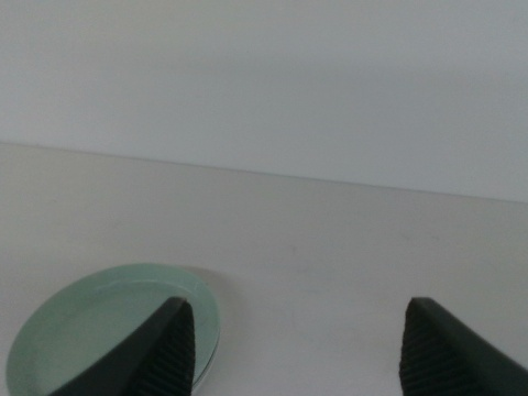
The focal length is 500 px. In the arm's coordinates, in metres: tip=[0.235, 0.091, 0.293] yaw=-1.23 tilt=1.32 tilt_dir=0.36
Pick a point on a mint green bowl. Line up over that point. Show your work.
Mint green bowl: pixel (98, 309)
Spot straight below the gripper: below the image
Offset right in the image: about -0.203 m
Offset up in the image: about 0.265 m
Image right, in the arm's axes = (cos(yaw), sin(yaw)) = (cos(-1.23), sin(-1.23)) = (0.334, -0.942)
Image up, in the arm's axes = (-sin(yaw), cos(yaw)) = (0.942, 0.334)
Move = offset right * image right + offset up * image up = -0.203 * (0.334, -0.942) + 0.265 * (0.942, 0.334) = (0.182, 0.280) m
Goal = tip + move = (0.235, 0.091) + (0.182, 0.280) = (0.417, 0.371) m
Distance to move = sqrt(0.182^2 + 0.280^2) = 0.334 m
Lined up to begin with (within 0.02 m)? 0.334 >= 0.02, so no
